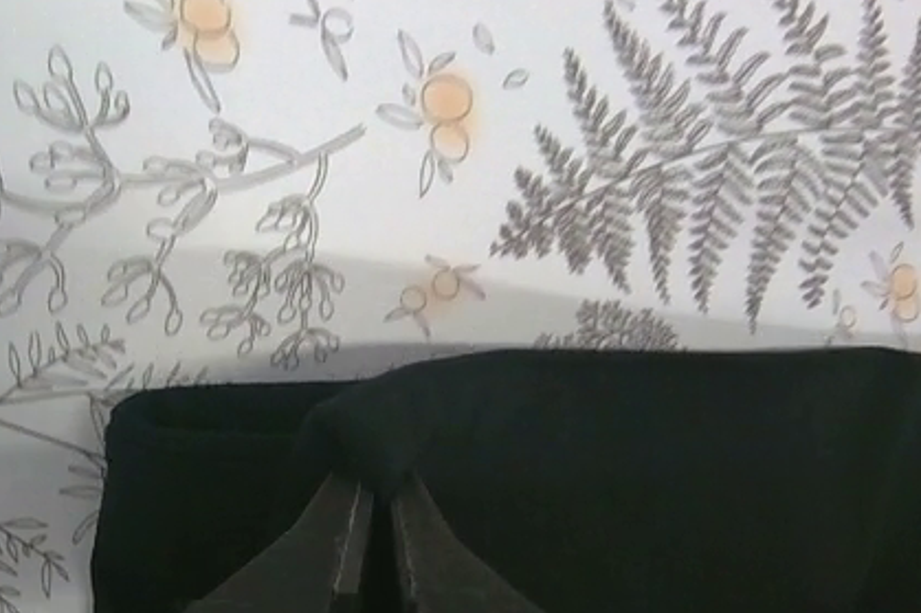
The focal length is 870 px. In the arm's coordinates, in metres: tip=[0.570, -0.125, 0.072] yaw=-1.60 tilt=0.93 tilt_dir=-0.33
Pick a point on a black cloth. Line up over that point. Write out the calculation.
Black cloth: pixel (849, 486)
Where the gripper would land: (300, 457)
Error right in the image ≈ 0.157 m
Error up in the image ≈ -0.012 m
Image right, in the arm's axes = (cos(yaw), sin(yaw)) = (cos(-1.60), sin(-1.60)) = (-0.029, -1.000)
Image up, in the arm's axes = (-sin(yaw), cos(yaw)) = (1.000, -0.029)
Move = error right · image right + error up · image up = 0.157 · (-0.029, -1.000) + (-0.012) · (1.000, -0.029) = (-0.017, -0.157) m
New position = tip + move = (0.570, -0.125) + (-0.017, -0.157) = (0.553, -0.282) m
Length of the move = √((-0.017)² + (-0.157)²) = 0.158 m
Lined up already (within 0.02 m)? 0.158 ≥ 0.02, so no
